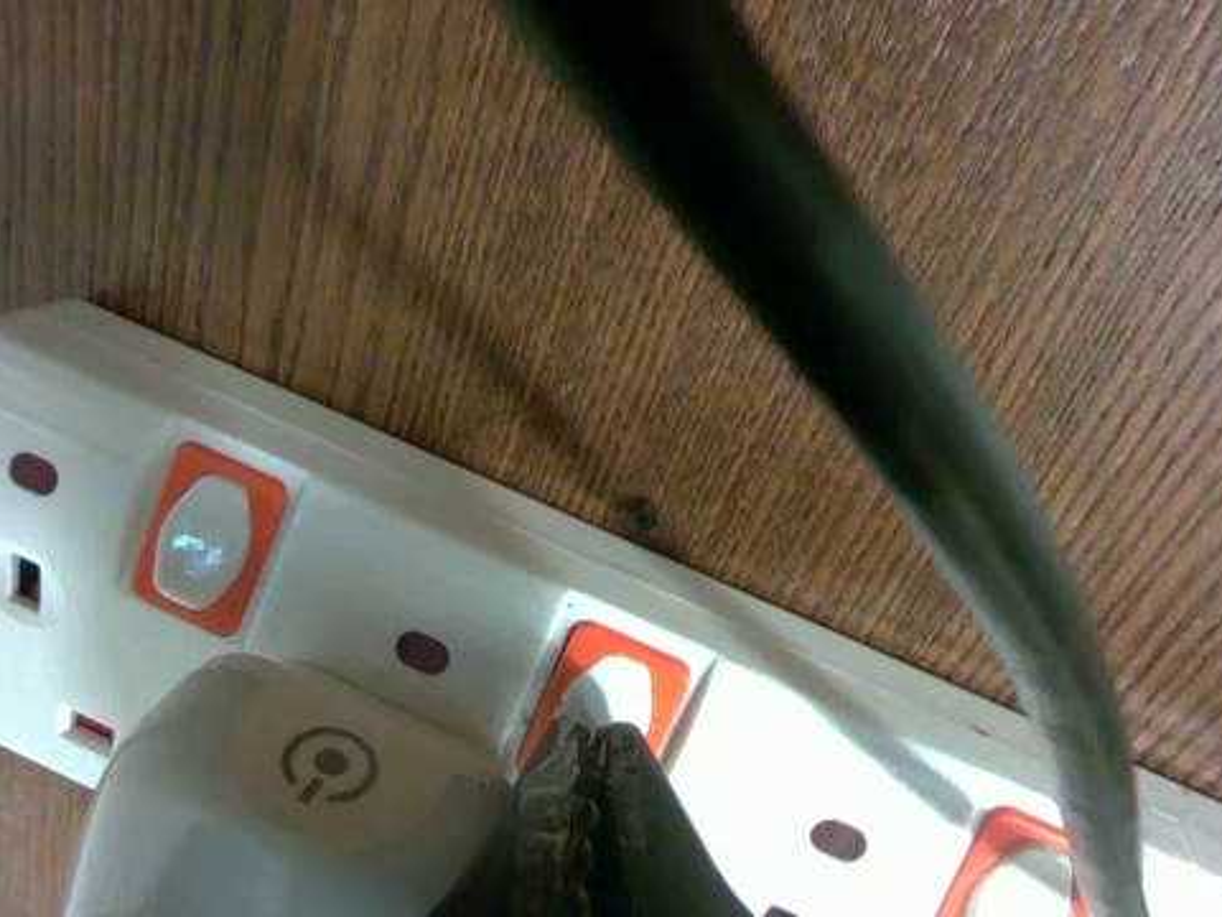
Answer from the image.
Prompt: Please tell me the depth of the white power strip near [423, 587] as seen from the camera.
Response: The depth is 10 cm.

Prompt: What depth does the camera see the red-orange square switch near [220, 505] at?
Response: The depth is 10 cm.

